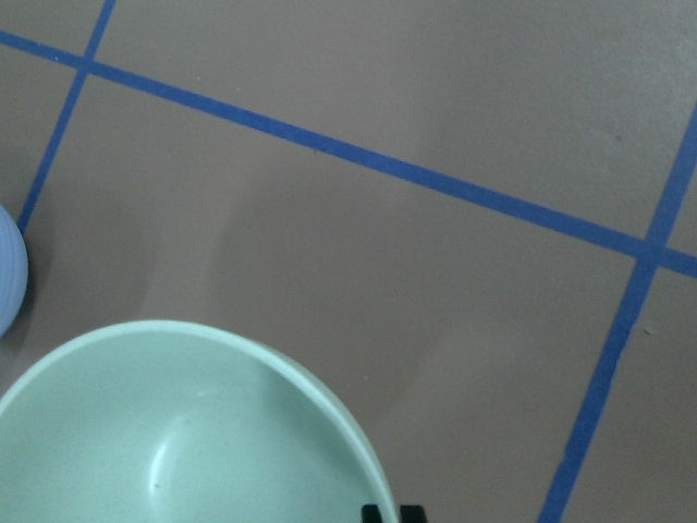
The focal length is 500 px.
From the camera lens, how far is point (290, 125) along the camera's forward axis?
0.322 meters

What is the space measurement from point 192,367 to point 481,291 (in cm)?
16.2

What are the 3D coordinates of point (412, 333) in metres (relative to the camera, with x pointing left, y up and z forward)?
(-0.036, -0.042, 0.287)

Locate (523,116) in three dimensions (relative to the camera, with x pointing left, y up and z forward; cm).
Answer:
(-9.9, 8.1, 28.4)

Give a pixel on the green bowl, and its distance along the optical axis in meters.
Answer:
[186, 437], 0.197 meters

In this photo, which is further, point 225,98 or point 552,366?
point 225,98

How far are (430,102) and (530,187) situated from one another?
0.077 meters

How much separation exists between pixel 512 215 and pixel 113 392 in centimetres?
21.3

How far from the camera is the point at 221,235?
0.327 metres

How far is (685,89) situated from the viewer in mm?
263

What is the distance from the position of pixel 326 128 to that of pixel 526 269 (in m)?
0.148

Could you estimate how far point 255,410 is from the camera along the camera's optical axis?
192 millimetres

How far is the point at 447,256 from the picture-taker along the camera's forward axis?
0.286 meters

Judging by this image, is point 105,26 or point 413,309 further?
point 105,26

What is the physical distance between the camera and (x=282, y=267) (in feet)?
1.028

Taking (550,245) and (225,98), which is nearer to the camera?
(550,245)

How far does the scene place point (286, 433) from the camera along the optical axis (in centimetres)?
19.0

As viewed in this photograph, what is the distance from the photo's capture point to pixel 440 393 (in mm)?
279
